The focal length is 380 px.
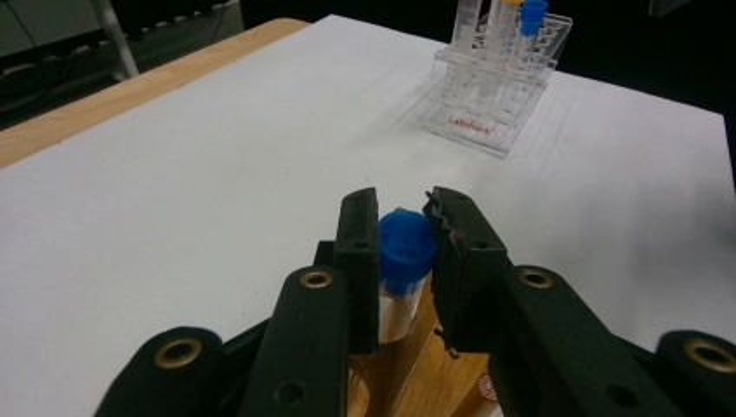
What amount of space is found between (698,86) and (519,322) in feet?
3.536

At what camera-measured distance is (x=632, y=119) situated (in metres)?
0.380

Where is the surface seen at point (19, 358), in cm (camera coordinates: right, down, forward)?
(-17.5, 7.5, 18.8)

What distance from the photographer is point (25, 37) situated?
1.287 meters

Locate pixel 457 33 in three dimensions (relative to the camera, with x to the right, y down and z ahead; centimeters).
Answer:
(7.0, -13.8, 29.5)

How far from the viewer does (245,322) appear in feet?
0.681

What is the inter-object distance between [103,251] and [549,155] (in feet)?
1.141

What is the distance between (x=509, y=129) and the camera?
1.031ft

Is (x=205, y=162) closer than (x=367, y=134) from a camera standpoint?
Yes

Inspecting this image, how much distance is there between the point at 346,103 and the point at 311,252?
0.633 ft

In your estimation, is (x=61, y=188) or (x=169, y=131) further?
(x=169, y=131)

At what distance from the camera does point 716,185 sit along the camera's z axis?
0.310 metres

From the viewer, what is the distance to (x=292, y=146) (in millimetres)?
325

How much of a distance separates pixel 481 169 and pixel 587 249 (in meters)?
0.100

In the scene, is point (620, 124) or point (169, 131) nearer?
point (169, 131)

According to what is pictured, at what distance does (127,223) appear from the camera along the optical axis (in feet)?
0.838

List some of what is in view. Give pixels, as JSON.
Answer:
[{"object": "blue-capped tube", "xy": [403, 252]}]

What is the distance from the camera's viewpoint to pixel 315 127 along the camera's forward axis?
1.137ft
